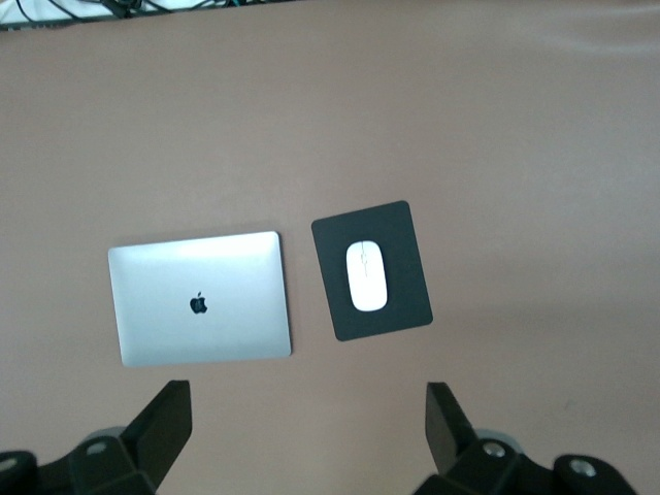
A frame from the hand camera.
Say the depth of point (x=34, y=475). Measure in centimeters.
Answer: 9.8 cm
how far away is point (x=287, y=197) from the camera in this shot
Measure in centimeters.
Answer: 67.0 cm
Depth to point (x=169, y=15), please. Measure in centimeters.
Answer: 67.1 cm
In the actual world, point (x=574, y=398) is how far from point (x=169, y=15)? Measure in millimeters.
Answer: 929 mm
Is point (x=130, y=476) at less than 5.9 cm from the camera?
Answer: no
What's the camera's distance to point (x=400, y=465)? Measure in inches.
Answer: 26.7 in
